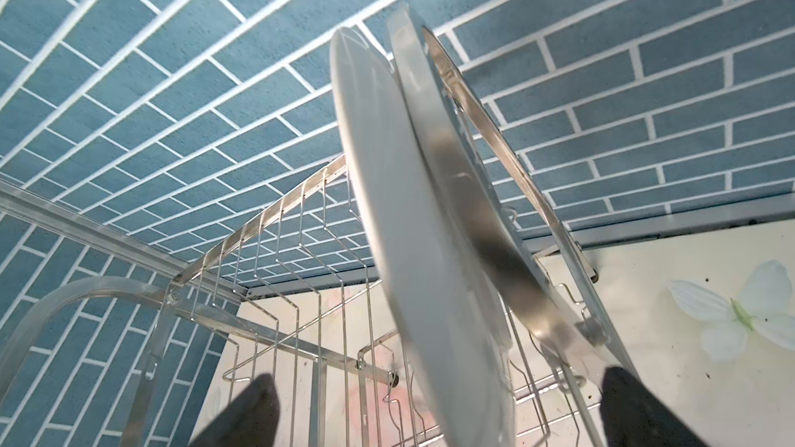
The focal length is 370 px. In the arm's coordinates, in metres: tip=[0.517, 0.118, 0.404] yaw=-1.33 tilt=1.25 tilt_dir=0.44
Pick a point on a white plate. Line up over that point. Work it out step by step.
White plate: at (460, 361)
Where the gripper would land: (433, 384)
Error right in the image ≈ 0.010 m
Error up in the image ≈ 0.003 m
Image right, in the arm's axes = (cos(yaw), sin(yaw)) = (cos(-1.33), sin(-1.33)) = (0.238, -0.971)
Image up, in the arm's axes = (-sin(yaw), cos(yaw)) = (0.971, 0.238)
Move = error right · image right + error up · image up = 0.010 · (0.238, -0.971) + 0.003 · (0.971, 0.238) = (0.005, -0.009) m
New position = tip + move = (0.517, 0.118) + (0.005, -0.009) = (0.522, 0.109) m
Length of the move = √(0.005² + (-0.009)²) = 0.010 m
Lined up before the move (within 0.02 m)? 0.010 < 0.02, so yes
